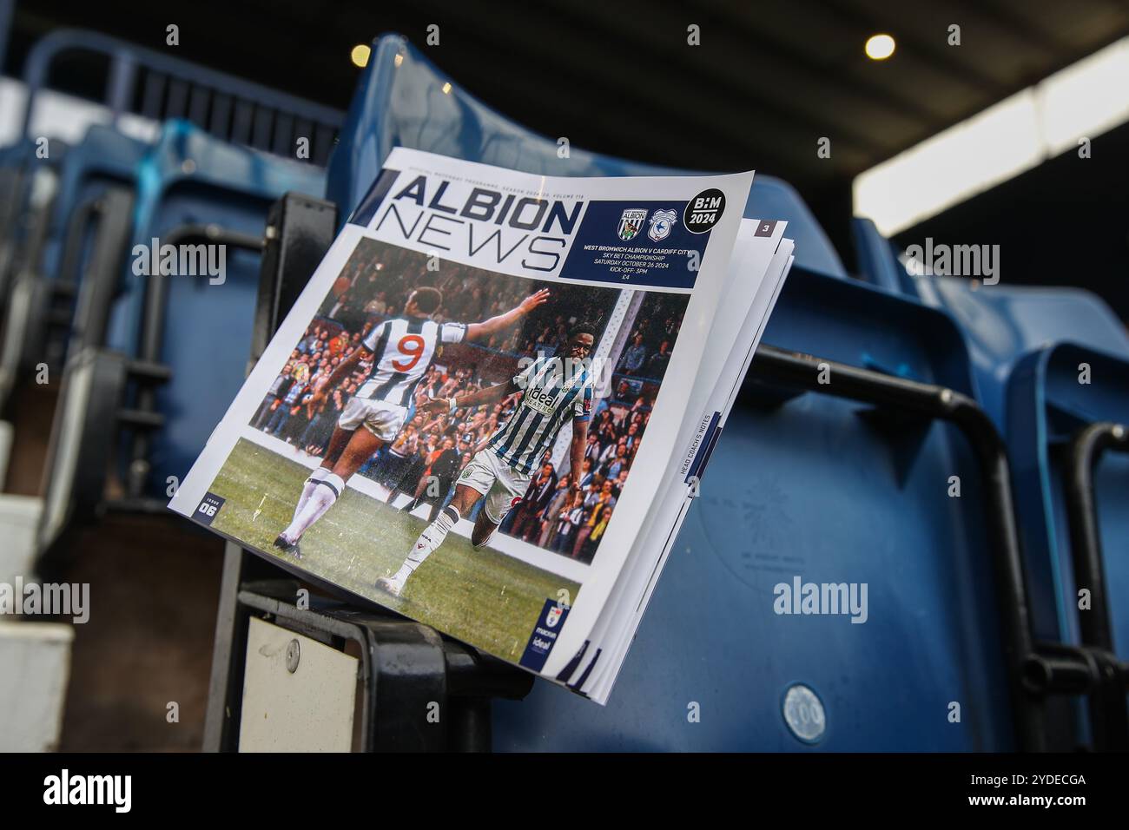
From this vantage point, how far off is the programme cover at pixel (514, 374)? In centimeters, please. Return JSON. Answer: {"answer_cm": 44.2}
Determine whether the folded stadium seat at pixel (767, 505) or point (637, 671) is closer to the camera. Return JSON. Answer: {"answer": "point (637, 671)"}
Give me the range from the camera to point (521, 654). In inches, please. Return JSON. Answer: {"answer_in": 14.7}
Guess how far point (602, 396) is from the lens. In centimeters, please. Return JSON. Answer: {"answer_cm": 41.9}
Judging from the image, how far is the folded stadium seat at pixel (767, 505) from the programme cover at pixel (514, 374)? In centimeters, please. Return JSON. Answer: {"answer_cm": 22.8}
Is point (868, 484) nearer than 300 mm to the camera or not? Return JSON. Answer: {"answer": false}
